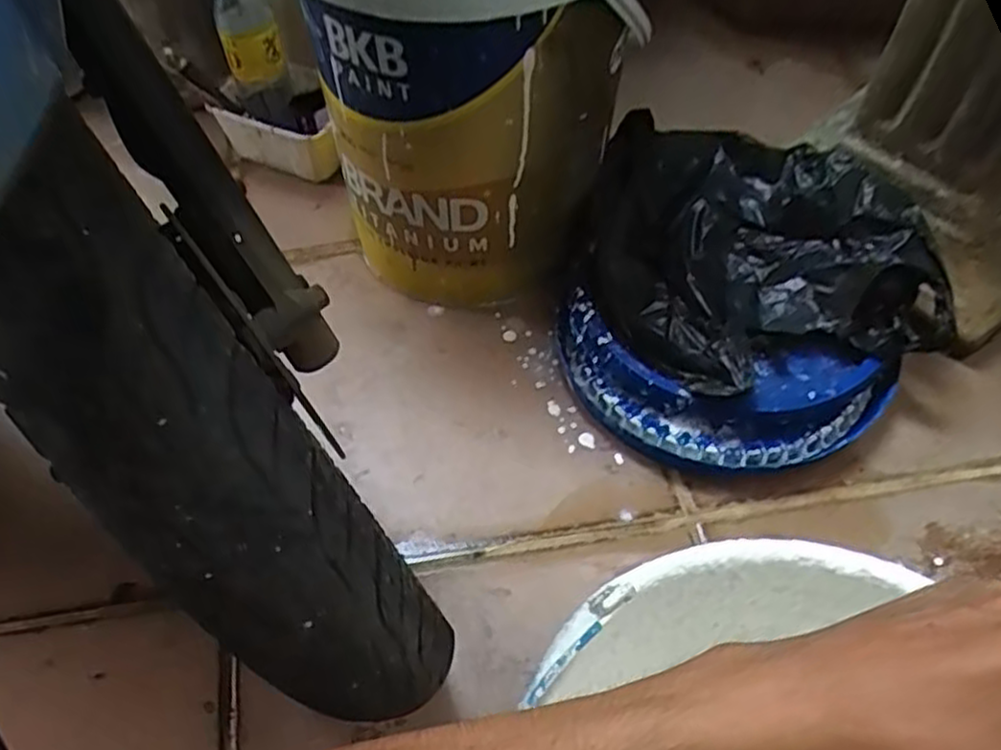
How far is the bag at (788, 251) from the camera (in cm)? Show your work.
Opposite edges: (576, 275), (948, 277)
Actual span ≈ 35.3 cm
Span in pixels = sqrt((948 - 576)^2 + (277 - 275)^2) = 372 px
Focal length ≈ 740 px
Depth = focal length * actual span / span in pixels = 740 * 35.3 / 372 = 70.2 cm
